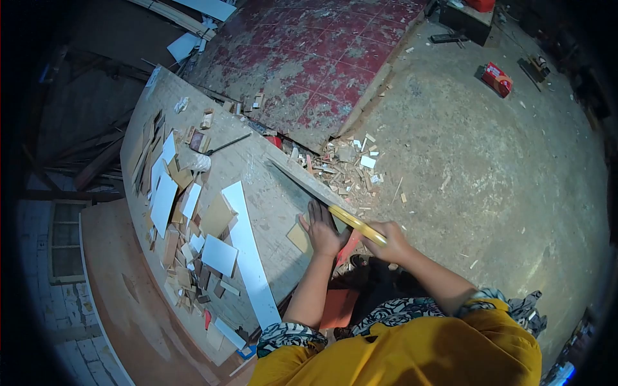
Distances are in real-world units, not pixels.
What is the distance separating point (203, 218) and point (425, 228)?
46.04 inches

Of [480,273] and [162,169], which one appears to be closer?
[162,169]

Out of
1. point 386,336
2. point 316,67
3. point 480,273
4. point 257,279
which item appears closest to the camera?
point 386,336

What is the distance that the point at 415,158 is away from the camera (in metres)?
1.100

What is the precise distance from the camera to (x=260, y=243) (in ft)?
1.968

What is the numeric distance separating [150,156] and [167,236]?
614mm

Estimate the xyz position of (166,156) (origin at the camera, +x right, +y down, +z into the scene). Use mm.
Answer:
(-816, -231, 803)

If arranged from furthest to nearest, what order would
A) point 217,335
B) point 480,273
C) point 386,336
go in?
point 480,273, point 217,335, point 386,336

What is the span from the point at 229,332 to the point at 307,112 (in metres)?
1.314

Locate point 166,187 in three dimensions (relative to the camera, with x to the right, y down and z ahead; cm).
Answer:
(-67.2, -5.2, 67.4)

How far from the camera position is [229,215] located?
0.622 metres

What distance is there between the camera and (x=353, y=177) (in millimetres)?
1214

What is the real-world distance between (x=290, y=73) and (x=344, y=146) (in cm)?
72.1

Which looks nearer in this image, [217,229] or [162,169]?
[217,229]

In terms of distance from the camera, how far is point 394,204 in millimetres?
1151

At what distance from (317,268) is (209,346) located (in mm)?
870

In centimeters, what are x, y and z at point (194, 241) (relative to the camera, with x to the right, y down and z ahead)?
(-52.0, 17.3, 69.4)

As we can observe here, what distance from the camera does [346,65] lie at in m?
1.120

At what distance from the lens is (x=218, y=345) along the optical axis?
0.670m

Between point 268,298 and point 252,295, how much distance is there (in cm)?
6.3

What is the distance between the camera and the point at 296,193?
0.568 m

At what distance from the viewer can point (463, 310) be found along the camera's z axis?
0.241 meters
